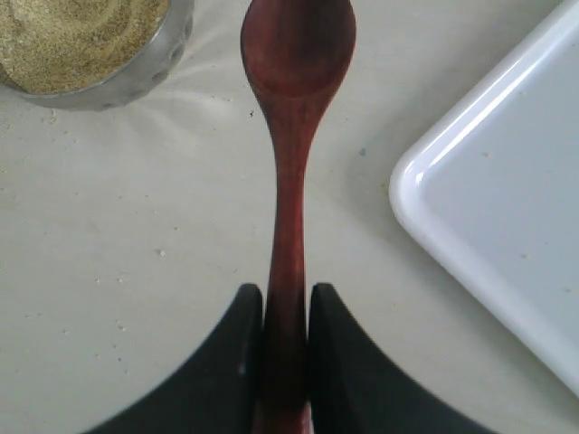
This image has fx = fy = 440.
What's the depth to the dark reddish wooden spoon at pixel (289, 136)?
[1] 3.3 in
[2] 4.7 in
2
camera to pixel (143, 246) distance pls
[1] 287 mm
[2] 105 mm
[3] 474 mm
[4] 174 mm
1
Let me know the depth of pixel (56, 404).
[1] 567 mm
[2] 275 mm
2
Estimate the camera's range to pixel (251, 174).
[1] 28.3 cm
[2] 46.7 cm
1
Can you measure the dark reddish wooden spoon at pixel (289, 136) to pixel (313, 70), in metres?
0.019 m
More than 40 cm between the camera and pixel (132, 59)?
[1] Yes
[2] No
2
